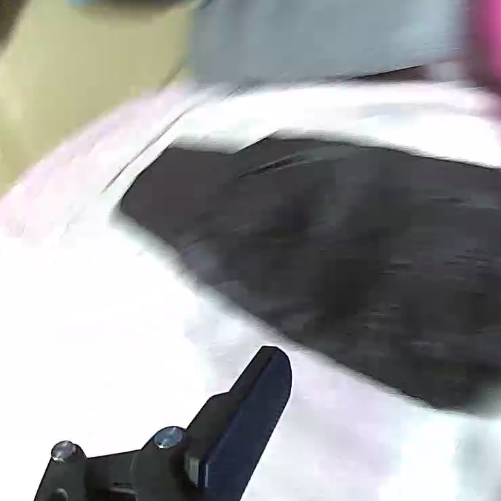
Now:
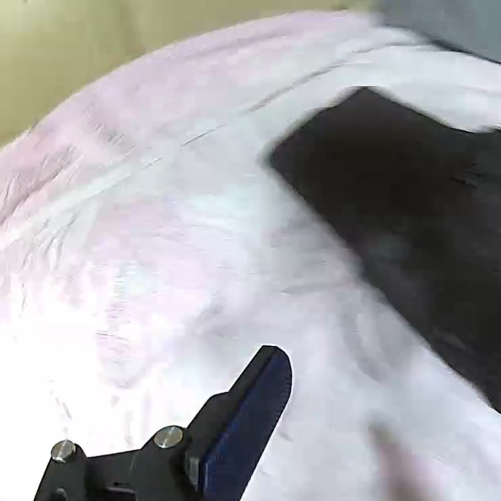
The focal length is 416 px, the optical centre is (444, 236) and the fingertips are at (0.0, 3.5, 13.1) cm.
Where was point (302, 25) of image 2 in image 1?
[135, 112]
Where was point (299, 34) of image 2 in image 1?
[133, 120]
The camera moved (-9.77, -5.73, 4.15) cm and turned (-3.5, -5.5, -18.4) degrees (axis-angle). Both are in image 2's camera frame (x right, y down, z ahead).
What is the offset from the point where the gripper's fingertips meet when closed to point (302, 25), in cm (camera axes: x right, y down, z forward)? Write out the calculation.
Match in image 1: (135, 112)
Lens distortion: too large to triangulate
Depth ~ 26.3 cm
Right of the camera ~ -10.3 cm
Down from the camera ~ -15.4 cm
Offset = (right, down, depth) - fingertips = (-10.3, -15.4, 26.3) - (0.0, 3.5, 13.1) = (-10.3, -18.9, 13.2) cm
Is that point where the fingertips would close? no
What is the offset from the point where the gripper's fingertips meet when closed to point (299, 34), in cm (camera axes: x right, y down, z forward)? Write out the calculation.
Match in image 1: (133, 120)
Lens distortion: too large to triangulate
Depth ~ 25.9 cm
Right of the camera ~ -10.3 cm
Down from the camera ~ -14.4 cm
Offset = (right, down, depth) - fingertips = (-10.3, -14.4, 25.9) - (0.0, 3.5, 13.1) = (-10.3, -17.9, 12.8) cm
Is that point where the fingertips would close? no
